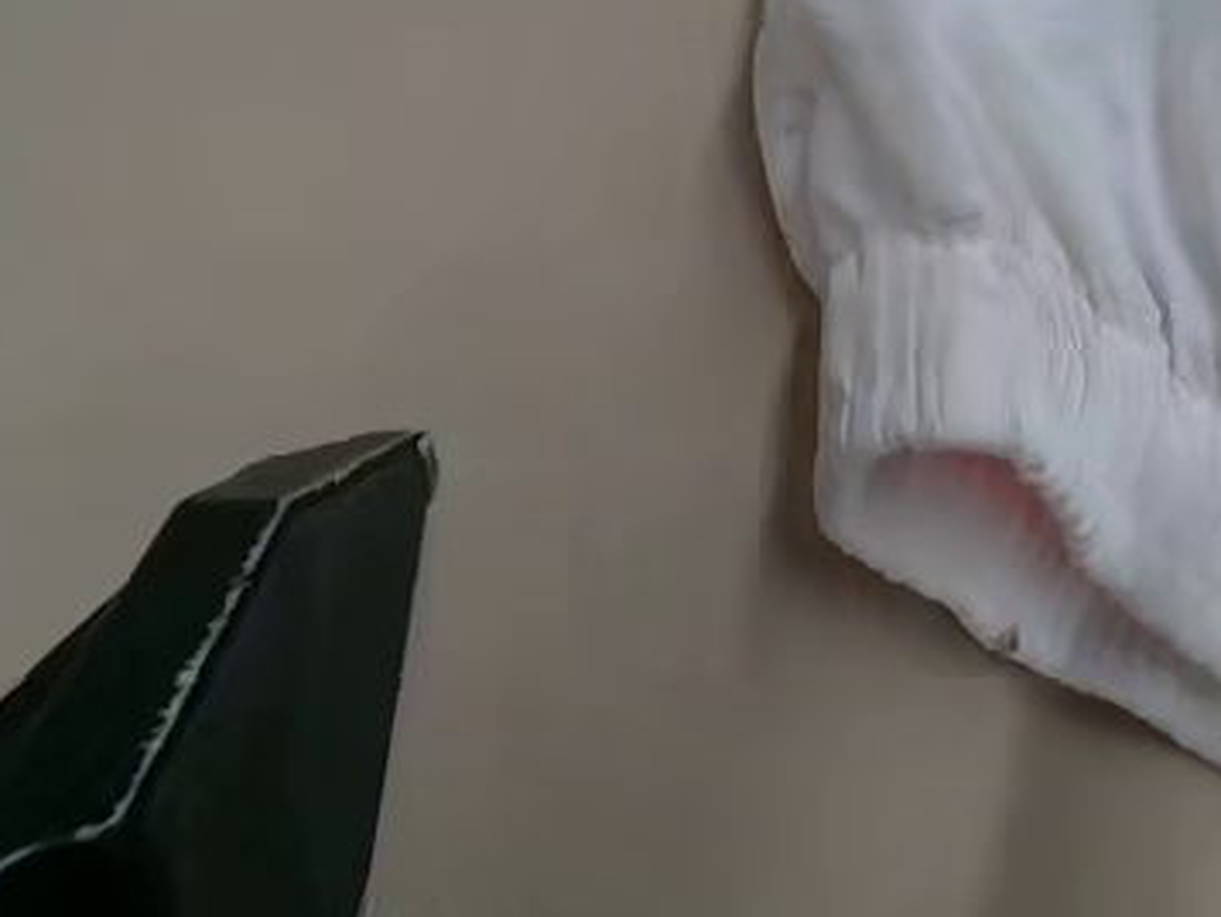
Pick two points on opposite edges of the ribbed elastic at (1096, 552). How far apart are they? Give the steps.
Real size ≈ 3.2 cm
Opposite edges: (1024, 663), (1201, 395)
Size in the image = √((1201 − 1024)² + (663 − 395)²) = 321 px
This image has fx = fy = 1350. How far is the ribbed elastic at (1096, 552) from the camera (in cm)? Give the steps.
Depth = focal length × real size ÷ size in the image = 1350 × 3.2 ÷ 321 = 13.5 cm
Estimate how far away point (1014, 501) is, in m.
0.130
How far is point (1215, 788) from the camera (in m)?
0.137
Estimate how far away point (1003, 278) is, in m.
0.122
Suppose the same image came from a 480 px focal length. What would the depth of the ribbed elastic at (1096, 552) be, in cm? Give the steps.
Depth = focal length × real size ÷ size in the image = 480 × 3.2 ÷ 321 = 4.8 cm
